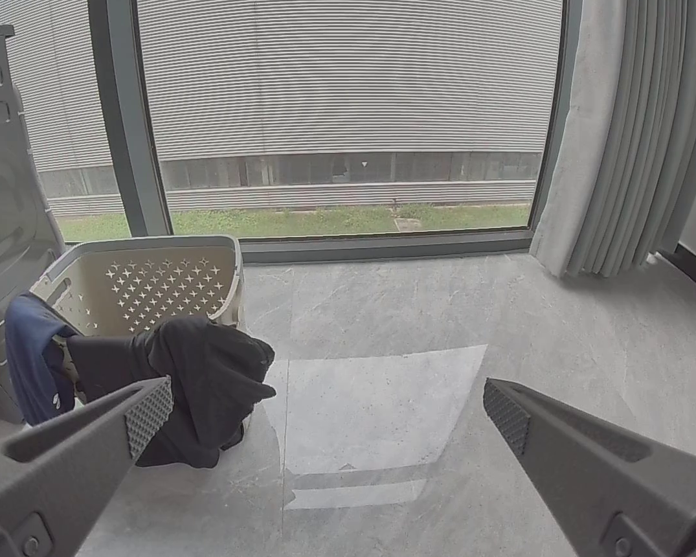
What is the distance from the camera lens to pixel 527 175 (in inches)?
46.68

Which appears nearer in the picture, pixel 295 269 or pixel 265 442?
pixel 265 442

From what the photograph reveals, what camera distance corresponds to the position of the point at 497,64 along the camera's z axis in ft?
3.04

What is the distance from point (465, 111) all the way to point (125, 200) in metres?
1.15

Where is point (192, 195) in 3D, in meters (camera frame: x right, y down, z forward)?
(-0.542, -0.278, 1.074)

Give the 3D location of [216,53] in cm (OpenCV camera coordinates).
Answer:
(-38.9, -66.0, 81.0)

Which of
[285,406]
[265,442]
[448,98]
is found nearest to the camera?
[265,442]

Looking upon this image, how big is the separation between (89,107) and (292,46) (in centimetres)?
70.6

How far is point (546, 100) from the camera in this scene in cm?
101.6

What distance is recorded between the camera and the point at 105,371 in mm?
429

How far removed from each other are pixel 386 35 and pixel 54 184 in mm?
1300

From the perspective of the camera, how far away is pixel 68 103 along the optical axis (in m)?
0.79

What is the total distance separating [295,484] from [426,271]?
0.78 meters

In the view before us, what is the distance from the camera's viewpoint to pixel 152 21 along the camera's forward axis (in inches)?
28.19

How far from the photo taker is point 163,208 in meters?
1.06

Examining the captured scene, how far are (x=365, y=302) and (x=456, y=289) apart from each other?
30.1 centimetres

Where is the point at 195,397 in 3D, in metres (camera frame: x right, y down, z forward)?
(-0.208, 0.173, 0.443)

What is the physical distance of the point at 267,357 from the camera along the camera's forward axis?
20.19 inches

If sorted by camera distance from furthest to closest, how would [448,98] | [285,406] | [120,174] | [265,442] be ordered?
[448,98], [120,174], [285,406], [265,442]

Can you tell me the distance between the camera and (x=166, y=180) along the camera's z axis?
40.50 inches

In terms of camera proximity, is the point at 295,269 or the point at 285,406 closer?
the point at 285,406

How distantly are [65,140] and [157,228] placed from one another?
470mm

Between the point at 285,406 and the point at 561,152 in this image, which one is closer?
the point at 285,406
